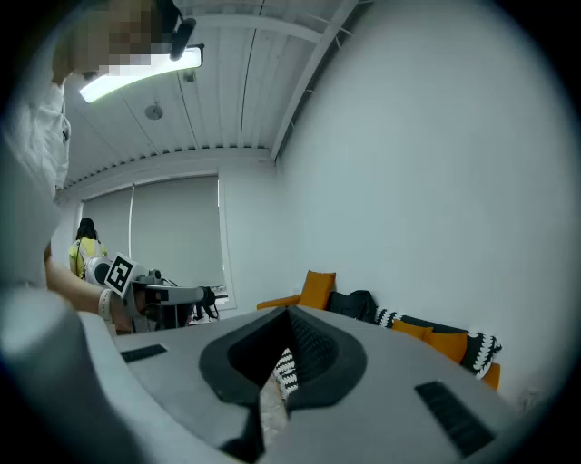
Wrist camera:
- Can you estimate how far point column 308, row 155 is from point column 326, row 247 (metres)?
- About 0.982 m.
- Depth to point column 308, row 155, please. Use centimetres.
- About 134.1 cm.
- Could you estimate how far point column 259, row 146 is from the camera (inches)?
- About 81.6 in.
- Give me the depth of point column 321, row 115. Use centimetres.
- About 104.3 cm.
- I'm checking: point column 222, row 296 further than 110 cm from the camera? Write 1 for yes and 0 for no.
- 1
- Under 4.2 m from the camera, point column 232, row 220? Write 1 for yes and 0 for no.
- 1
